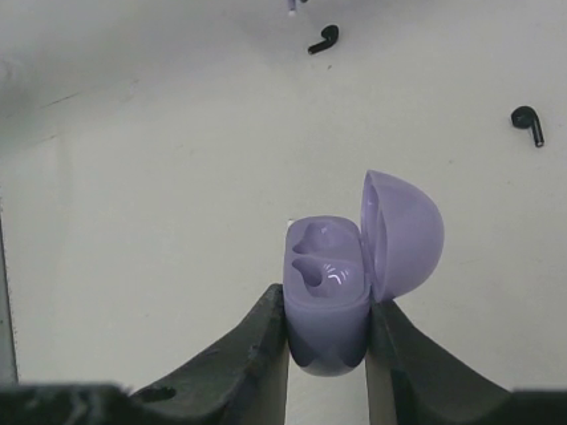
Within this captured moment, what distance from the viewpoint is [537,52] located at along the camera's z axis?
1.280 ft

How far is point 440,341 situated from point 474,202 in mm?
98

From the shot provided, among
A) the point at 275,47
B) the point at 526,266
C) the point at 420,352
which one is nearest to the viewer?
the point at 420,352

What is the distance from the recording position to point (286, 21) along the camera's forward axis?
0.464m

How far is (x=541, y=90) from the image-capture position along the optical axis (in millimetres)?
367

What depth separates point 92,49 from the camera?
0.490 metres

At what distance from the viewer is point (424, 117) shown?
37.4 centimetres

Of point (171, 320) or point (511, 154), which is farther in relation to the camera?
point (511, 154)

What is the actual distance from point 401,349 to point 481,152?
284 millimetres

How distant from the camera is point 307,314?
4.43 inches

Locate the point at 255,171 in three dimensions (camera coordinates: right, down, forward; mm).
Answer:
(-19, -29, 373)

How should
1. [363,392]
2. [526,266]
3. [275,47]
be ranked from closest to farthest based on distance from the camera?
[363,392], [526,266], [275,47]

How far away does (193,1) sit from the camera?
50.6 cm

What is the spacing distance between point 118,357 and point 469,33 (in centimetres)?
35.6

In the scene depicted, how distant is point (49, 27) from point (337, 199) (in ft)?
1.169

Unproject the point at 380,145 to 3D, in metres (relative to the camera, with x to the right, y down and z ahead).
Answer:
(0.069, -0.048, 0.366)

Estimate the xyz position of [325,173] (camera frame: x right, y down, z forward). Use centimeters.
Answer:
(3.0, -2.7, 36.1)

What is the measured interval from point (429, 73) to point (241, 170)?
165 millimetres

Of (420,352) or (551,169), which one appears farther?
(551,169)

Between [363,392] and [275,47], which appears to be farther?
[275,47]

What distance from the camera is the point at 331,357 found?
4.58 inches

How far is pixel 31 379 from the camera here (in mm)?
321

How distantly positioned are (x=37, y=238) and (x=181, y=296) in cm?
12.3
